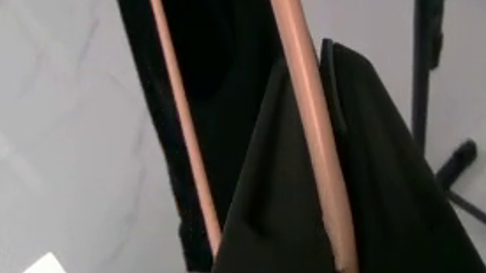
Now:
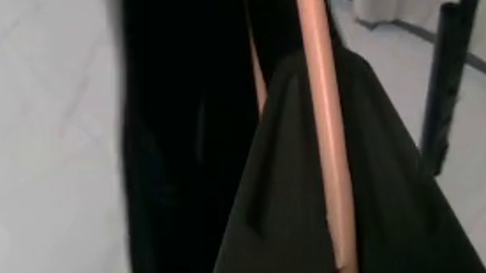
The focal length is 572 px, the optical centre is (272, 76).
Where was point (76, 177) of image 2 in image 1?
[97, 113]
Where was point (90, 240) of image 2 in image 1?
[118, 170]
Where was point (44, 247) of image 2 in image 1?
[76, 180]
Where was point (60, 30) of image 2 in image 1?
out of view
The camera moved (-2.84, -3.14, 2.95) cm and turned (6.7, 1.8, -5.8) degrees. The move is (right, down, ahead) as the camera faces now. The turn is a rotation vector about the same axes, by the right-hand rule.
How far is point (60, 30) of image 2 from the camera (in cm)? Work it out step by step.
In image 1: out of view, so can't triangulate
Depth by eye ≈ 186.0 cm
